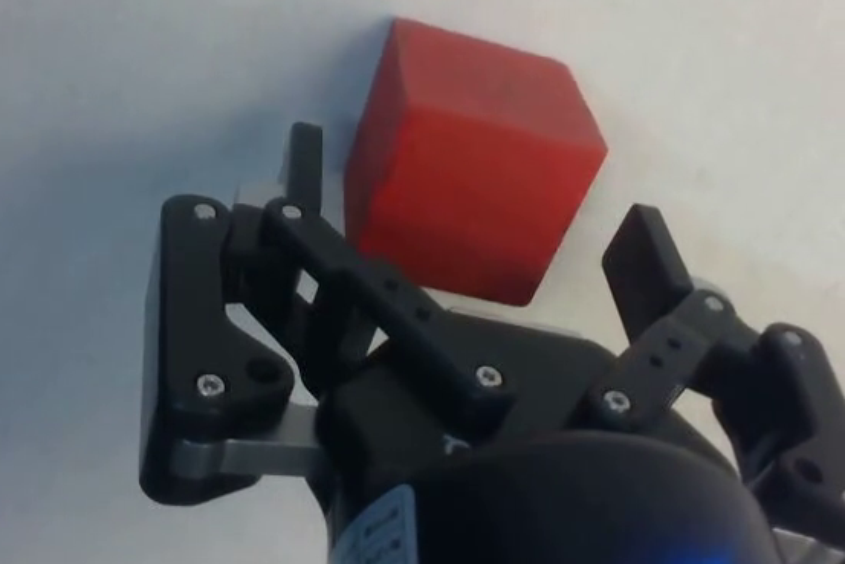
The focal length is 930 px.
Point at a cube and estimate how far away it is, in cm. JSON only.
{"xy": [472, 158], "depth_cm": 20.7}
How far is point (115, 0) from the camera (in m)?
0.241
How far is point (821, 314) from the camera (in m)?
0.309
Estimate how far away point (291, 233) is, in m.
0.179
